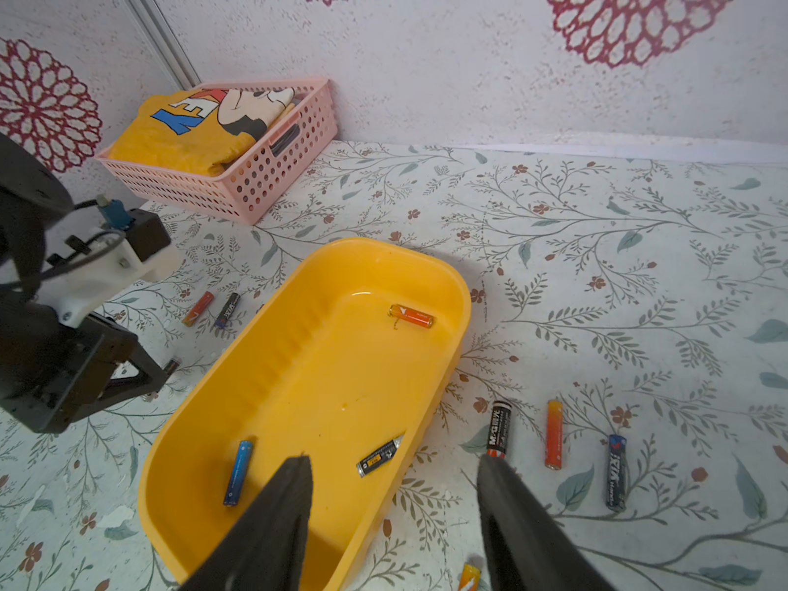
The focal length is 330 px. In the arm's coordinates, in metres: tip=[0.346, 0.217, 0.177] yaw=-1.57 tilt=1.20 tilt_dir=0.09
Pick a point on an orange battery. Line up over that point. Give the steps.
Orange battery: pixel (553, 440)
Where the gripper would land: (453, 548)
Error right in the picture ≈ 0.076 m
Error up in the picture ≈ 0.055 m
Picture right, in the arm's axes = (cos(yaw), sin(yaw)) = (cos(-1.57), sin(-1.57)) = (0.001, -1.000)
Picture up, in the arm's axes = (-sin(yaw), cos(yaw)) = (1.000, 0.001)
Move = error right × picture right + error up × picture up = 0.076 × (0.001, -1.000) + 0.055 × (1.000, 0.001) = (0.055, -0.076) m
Target = tip + move = (0.346, 0.217) + (0.055, -0.076) = (0.401, 0.141) m
Distance to move = √(0.055² + (-0.076)²) = 0.094 m
Lined up before the move (within 0.02 m)? 0.094 ≥ 0.02, so no
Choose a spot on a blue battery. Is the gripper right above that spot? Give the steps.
Blue battery: pixel (245, 452)
Where the gripper would land: (453, 548)
Error right in the picture ≈ -0.161 m
Error up in the picture ≈ 0.060 m
Picture right, in the arm's axes = (cos(yaw), sin(yaw)) = (cos(-1.57), sin(-1.57)) = (0.001, -1.000)
Picture up, in the arm's axes = (-sin(yaw), cos(yaw)) = (1.000, 0.001)
Move = error right × picture right + error up × picture up = -0.161 × (0.001, -1.000) + 0.060 × (1.000, 0.001) = (0.060, 0.161) m
Target = tip + move = (0.346, 0.217) + (0.060, 0.161) = (0.406, 0.378) m
Distance to move = √(0.060² + 0.161²) = 0.172 m
Lined up (within 0.02 m)? 0.172 ≥ 0.02, so no
